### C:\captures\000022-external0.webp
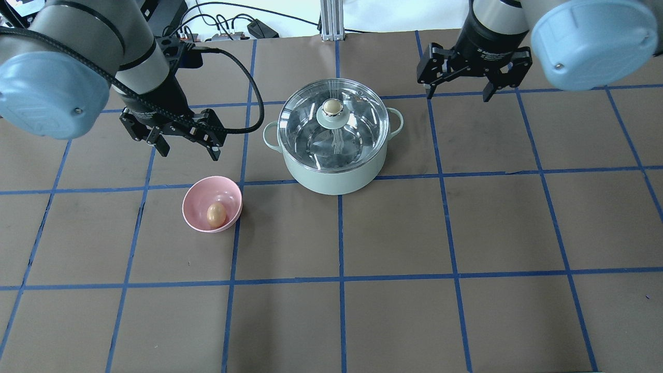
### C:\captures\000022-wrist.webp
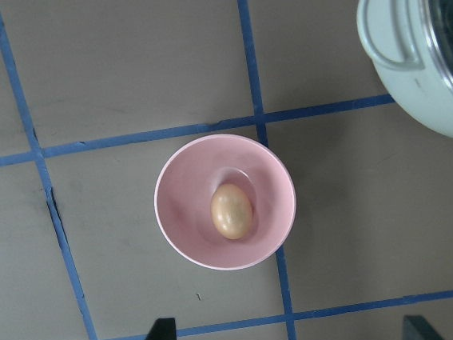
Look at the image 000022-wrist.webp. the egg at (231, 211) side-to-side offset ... Left: 39mm
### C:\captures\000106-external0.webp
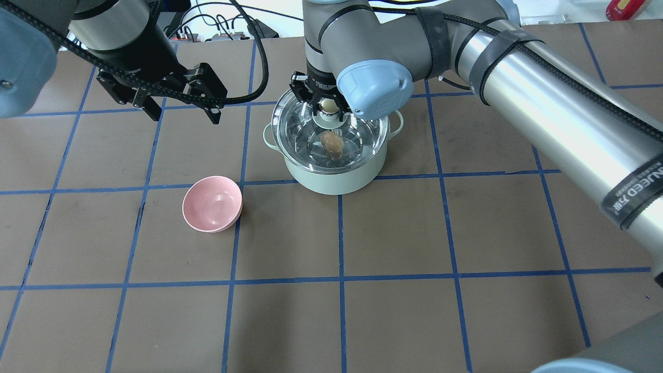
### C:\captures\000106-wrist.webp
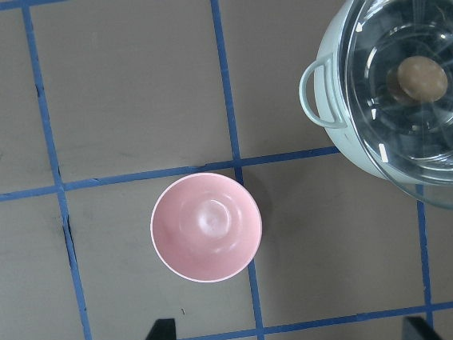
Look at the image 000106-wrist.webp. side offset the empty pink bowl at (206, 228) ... Left: 81mm
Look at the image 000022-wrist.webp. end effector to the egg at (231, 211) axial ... 215mm
